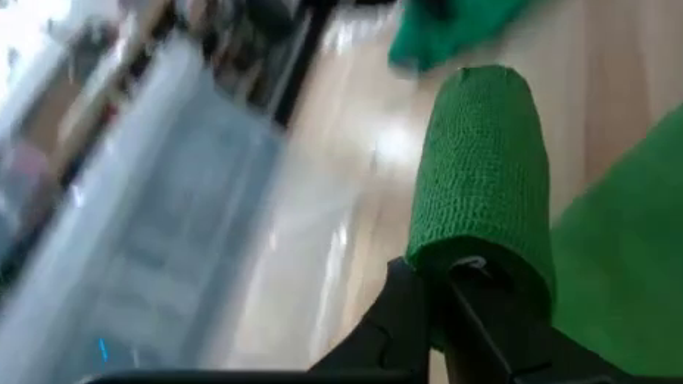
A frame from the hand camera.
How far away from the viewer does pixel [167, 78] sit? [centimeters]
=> 27.5
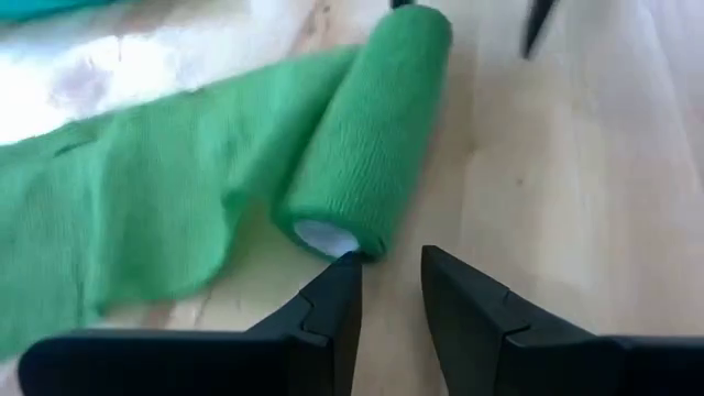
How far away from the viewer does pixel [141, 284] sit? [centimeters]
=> 12.7
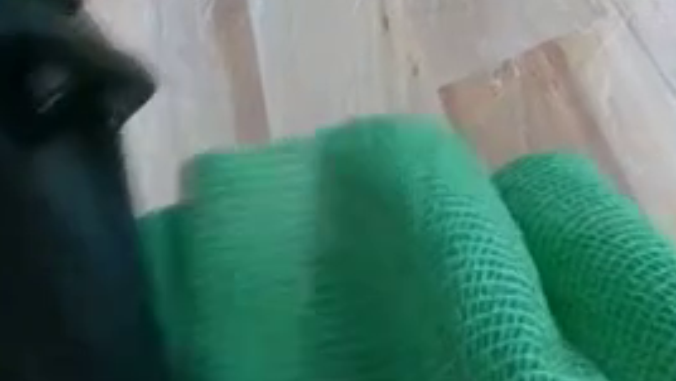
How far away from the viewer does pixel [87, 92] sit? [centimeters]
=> 11.7
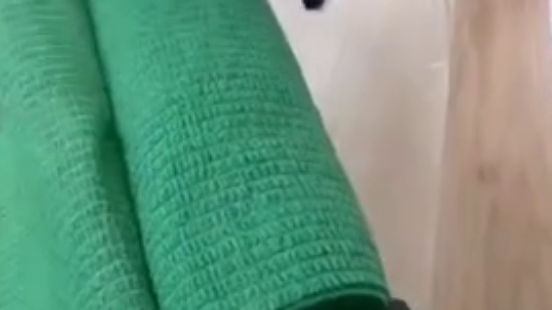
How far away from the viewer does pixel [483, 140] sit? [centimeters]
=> 25.2
